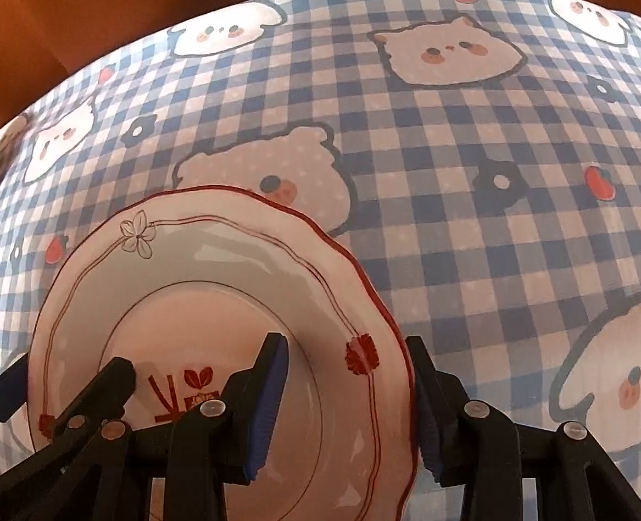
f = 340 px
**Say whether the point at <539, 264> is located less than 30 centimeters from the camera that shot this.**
Yes.

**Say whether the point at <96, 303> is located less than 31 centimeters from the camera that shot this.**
Yes.

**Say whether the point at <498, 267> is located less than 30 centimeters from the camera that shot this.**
Yes.

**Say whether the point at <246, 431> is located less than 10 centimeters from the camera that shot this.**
Yes.

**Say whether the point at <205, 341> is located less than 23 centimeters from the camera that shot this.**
Yes.

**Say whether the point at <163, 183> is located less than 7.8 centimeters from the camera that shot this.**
No.

